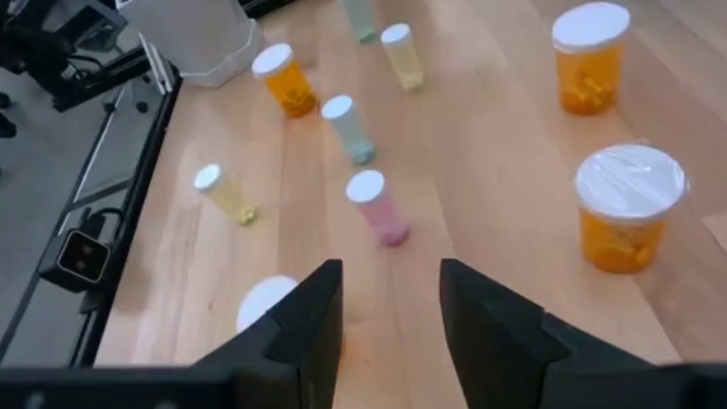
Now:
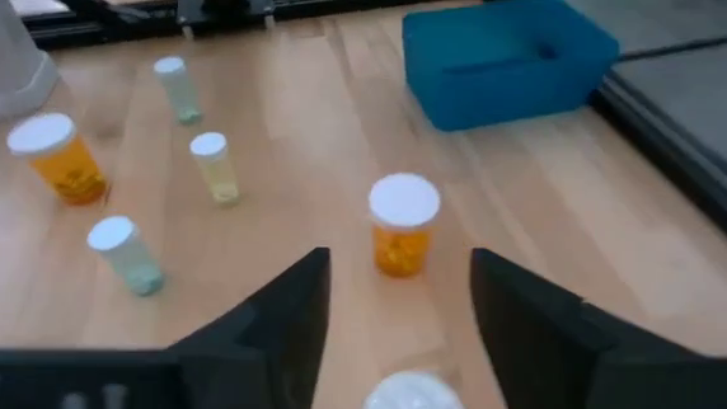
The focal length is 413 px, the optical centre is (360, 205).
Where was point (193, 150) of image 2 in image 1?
[383, 40]
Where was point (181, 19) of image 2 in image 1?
out of view
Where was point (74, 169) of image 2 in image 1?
[292, 89]
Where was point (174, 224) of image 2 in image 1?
[373, 114]
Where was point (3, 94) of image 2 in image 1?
[233, 54]
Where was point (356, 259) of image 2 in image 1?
[542, 110]
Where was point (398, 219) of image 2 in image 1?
[582, 41]
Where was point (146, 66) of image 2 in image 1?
[322, 9]
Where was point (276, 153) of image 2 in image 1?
[448, 44]
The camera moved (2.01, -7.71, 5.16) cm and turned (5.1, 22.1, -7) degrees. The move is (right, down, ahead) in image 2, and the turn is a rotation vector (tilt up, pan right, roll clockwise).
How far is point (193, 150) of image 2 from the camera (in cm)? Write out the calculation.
In image 1: (383, 40)
Lens distortion: small
With the camera's turn undone = (383, 40) rotated by (-5.1, -22.1, 7) degrees = (239, 69)
Disparity in y = 69 - 150 = -81 px
Pixels from centre = 69 - 205 = -136 px
Depth = (focal length * move down - pixels from centre * move ahead) / disparity = (413 * (-7.71) - (-136) * 5.16) / (-81) = (-3184.23 - (-701.76)) / (-81) = -2482.47 / (-81) = 30.6 cm
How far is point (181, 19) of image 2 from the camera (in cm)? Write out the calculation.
In image 1: out of view, so can't triangulate
Depth by eye ~ 53.2 cm
